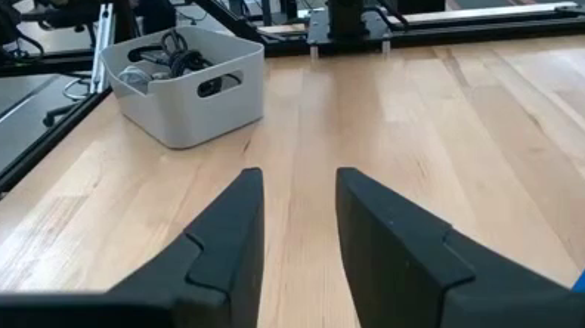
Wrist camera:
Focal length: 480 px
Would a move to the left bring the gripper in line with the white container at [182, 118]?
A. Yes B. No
A. Yes
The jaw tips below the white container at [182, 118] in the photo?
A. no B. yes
B. yes
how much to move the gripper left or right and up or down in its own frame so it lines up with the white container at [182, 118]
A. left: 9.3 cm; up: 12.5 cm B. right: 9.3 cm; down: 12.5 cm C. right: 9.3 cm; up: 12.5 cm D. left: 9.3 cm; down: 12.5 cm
D. left: 9.3 cm; down: 12.5 cm
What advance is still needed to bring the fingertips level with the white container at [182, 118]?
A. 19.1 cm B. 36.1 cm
B. 36.1 cm
